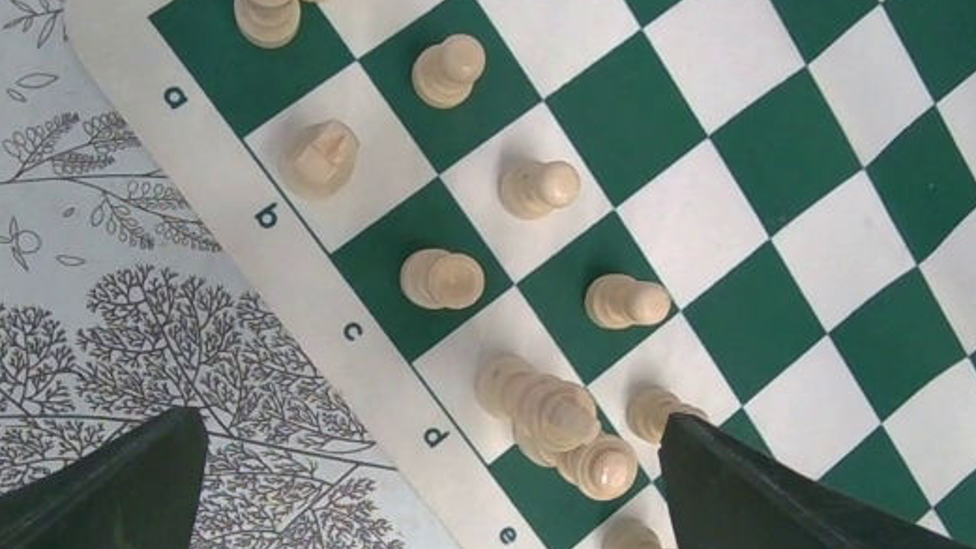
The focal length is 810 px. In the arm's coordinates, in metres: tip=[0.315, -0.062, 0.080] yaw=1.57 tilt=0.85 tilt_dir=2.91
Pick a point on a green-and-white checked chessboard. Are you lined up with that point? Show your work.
Green-and-white checked chessboard: pixel (838, 60)
Spot straight below the gripper: (374, 382)
Error right in the picture ≈ 0.143 m
Error up in the picture ≈ 0.095 m
Picture right, in the arm's axes = (cos(yaw), sin(yaw)) = (cos(1.57), sin(1.57)) = (0.001, 1.000)
Picture up, in the arm's axes = (-sin(yaw), cos(yaw)) = (-1.000, 0.001)
Move = error right · picture right + error up · picture up = 0.143 · (0.001, 1.000) + 0.095 · (-1.000, 0.001) = (-0.095, 0.143) m
Goal = tip + move = (0.315, -0.062) + (-0.095, 0.143) = (0.220, 0.081) m
Length of the move = √((-0.095)² + 0.143²) = 0.172 m
Lined up (within 0.02 m)? 0.172 ≥ 0.02, so no
